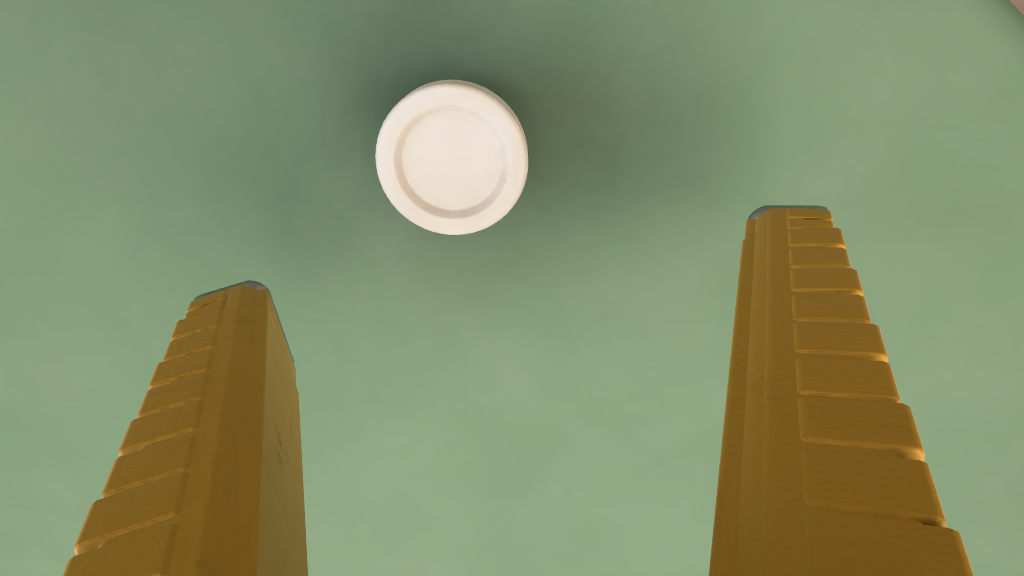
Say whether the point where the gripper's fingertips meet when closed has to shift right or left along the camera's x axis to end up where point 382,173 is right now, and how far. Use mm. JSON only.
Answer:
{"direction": "left", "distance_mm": 33}

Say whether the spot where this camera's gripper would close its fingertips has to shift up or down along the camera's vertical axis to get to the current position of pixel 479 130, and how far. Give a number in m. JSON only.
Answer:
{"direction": "up", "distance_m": 0.042}

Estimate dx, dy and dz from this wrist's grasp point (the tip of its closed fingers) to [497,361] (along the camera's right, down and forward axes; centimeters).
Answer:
(-0.4, 2.6, 6.3)

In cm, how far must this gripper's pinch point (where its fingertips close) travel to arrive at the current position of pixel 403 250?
5.9

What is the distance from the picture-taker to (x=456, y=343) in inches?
9.01

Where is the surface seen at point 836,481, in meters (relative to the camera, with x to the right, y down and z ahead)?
(0.036, 0.022, 0.071)

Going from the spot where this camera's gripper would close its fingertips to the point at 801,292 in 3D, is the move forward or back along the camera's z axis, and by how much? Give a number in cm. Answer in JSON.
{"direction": "back", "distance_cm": 5.6}

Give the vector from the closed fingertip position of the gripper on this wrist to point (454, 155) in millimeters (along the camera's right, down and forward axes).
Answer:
(-14, -36, -1)

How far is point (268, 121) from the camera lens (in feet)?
0.64

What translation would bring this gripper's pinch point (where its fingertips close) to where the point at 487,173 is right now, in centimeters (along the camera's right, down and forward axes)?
(-0.6, -3.2, 0.0)

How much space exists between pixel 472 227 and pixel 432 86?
3.8 centimetres

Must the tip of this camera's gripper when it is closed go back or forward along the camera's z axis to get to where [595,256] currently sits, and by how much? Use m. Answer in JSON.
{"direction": "forward", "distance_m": 0.046}

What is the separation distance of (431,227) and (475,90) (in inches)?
1.51

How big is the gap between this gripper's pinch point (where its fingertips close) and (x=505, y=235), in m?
0.05

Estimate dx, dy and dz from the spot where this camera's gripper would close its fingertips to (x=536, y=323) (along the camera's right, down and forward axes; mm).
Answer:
(10, 12, 57)

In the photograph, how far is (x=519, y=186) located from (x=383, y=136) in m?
0.04

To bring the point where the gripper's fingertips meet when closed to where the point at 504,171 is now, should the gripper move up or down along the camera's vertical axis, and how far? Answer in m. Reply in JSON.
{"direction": "up", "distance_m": 0.032}

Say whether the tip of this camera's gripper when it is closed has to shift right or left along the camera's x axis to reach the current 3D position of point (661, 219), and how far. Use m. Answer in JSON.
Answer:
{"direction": "right", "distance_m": 0.050}

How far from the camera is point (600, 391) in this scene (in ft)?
0.78

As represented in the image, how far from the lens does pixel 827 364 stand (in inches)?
3.58
